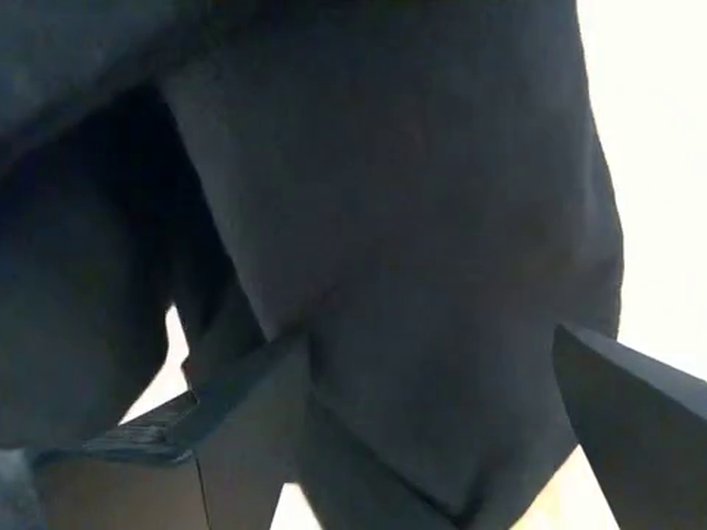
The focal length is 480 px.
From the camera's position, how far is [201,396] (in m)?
0.075

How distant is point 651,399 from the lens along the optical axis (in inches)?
2.77

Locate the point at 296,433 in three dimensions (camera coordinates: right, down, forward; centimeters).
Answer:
(-1.1, 3.4, 9.7)

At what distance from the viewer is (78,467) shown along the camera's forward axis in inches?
1.69

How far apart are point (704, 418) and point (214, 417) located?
67 mm

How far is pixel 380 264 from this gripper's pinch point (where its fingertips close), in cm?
2.6

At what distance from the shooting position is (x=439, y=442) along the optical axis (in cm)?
14.0

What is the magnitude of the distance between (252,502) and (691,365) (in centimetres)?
22.9

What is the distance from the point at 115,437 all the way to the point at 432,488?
0.106 meters

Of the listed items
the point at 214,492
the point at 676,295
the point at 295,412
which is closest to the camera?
the point at 214,492

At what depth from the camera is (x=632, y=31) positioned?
0.317 meters

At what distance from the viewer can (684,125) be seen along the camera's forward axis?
27.6 cm

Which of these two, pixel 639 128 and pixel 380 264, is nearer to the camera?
pixel 380 264

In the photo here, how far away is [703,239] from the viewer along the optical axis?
24.3cm

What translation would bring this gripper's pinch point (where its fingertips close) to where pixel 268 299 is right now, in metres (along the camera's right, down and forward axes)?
(-0.039, -0.012, 0.006)

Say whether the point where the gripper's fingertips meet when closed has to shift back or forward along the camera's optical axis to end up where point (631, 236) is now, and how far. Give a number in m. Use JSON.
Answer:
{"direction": "forward", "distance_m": 0.144}

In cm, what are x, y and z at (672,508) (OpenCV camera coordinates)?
(4.8, 3.7, 6.7)

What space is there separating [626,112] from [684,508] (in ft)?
0.949

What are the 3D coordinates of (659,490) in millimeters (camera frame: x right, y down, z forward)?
(48, 35, 70)

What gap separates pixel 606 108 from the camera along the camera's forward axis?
29.3 centimetres

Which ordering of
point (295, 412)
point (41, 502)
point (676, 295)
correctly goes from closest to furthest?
point (41, 502) < point (295, 412) < point (676, 295)

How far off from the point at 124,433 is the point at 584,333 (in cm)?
8.5

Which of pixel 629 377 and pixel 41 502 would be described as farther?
pixel 629 377

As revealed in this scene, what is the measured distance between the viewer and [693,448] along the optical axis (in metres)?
0.062

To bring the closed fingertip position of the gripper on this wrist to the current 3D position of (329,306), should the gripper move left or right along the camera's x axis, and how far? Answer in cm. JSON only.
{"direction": "left", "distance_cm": 2.5}

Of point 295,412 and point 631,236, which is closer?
point 295,412

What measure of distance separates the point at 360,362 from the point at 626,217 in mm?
209
